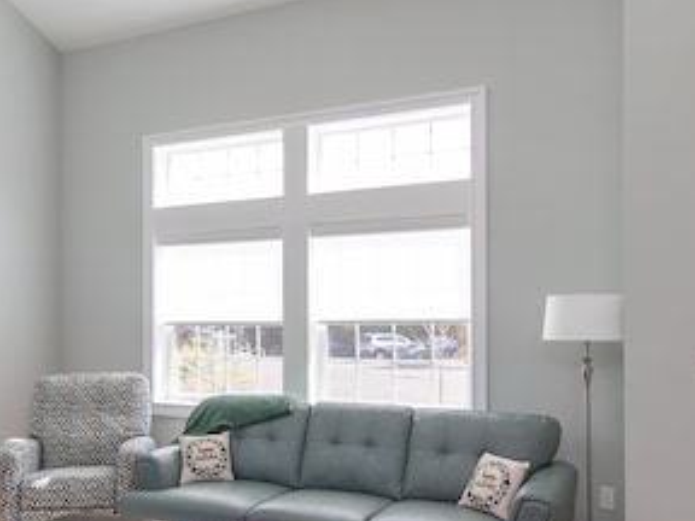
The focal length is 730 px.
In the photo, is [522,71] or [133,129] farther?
[133,129]

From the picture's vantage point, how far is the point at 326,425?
3.95 m

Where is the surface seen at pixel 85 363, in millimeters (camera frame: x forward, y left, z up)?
(5277, 1946, -767)

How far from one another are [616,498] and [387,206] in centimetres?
204

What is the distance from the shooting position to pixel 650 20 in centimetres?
340

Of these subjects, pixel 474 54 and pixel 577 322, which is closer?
pixel 577 322

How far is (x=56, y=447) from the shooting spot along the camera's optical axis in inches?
172

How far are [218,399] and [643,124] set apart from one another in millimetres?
2633

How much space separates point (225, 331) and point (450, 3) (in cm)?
244

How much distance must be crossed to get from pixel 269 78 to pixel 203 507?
2748 millimetres

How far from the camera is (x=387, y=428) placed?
3.83m

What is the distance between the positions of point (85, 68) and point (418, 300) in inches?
122

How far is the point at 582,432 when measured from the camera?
3878 mm

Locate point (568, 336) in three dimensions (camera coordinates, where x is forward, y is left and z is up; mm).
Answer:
(3471, -1022, -367)

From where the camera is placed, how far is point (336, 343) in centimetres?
454

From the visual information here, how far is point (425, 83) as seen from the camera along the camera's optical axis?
173 inches

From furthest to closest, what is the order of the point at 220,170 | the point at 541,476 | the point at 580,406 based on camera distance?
the point at 220,170, the point at 580,406, the point at 541,476

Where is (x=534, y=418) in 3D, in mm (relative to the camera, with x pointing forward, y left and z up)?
(3627, -919, -792)

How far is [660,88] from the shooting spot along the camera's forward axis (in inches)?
132

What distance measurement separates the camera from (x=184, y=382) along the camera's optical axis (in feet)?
16.5

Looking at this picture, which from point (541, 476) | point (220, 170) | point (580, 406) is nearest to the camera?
point (541, 476)

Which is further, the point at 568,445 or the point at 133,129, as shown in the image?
the point at 133,129

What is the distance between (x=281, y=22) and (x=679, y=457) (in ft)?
11.3
